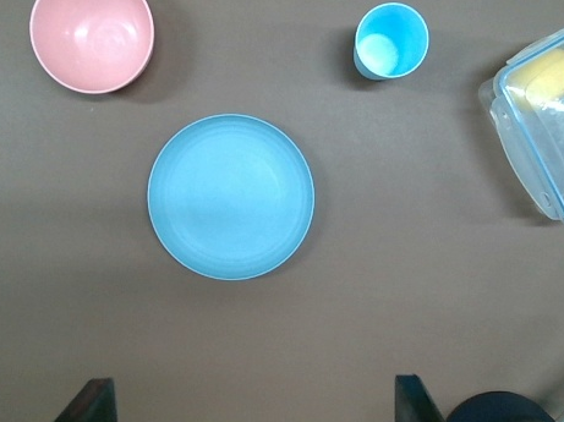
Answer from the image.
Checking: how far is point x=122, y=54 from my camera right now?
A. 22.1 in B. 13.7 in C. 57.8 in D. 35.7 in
A.
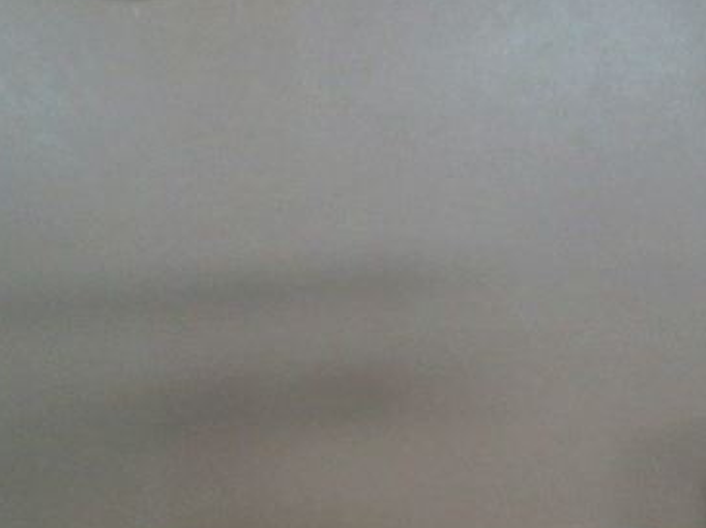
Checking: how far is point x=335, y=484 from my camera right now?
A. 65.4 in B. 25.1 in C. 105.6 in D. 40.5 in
B.
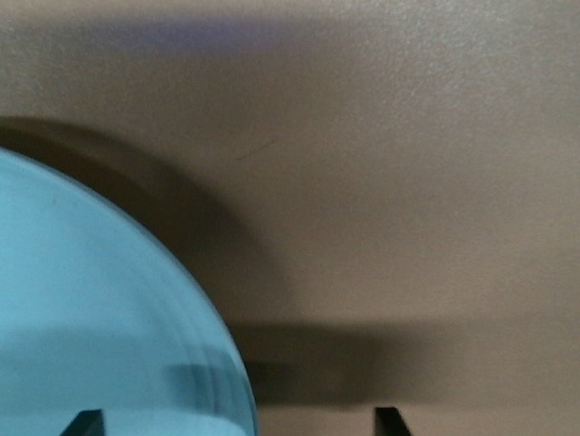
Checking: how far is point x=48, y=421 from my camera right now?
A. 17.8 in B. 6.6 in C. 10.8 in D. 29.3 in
B.
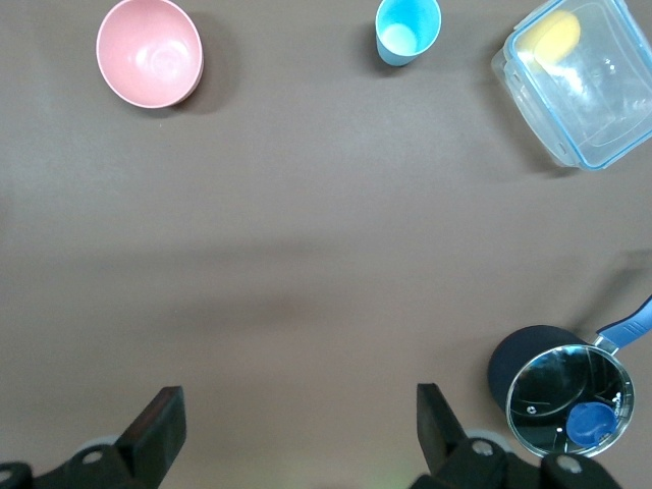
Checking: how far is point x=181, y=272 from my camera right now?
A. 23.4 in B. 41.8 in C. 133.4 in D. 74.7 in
A.
